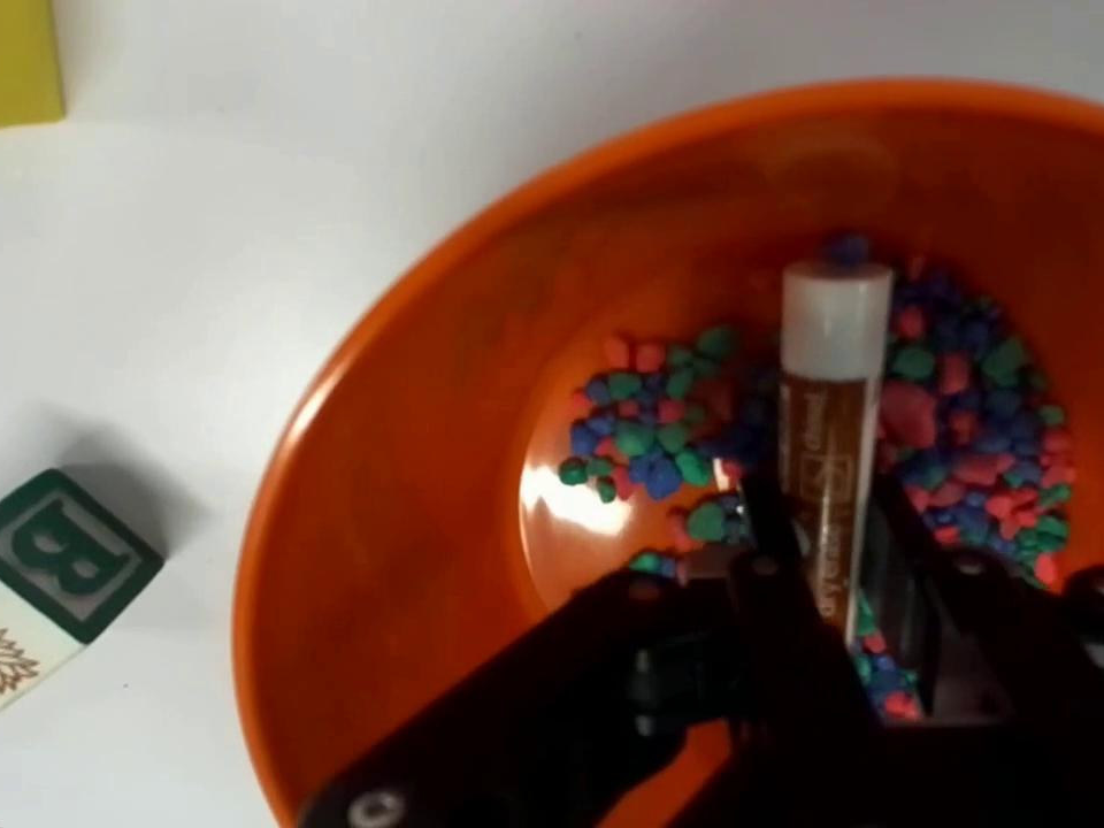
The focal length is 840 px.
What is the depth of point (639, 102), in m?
0.15
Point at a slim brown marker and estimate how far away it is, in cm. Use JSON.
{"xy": [823, 430], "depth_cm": 14.6}
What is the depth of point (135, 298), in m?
0.16
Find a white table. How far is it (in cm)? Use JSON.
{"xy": [229, 230], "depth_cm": 15.7}
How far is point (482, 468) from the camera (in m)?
0.17
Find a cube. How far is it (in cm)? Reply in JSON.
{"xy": [45, 570], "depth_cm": 16.1}
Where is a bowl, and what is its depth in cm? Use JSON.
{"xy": [366, 496], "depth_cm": 13.1}
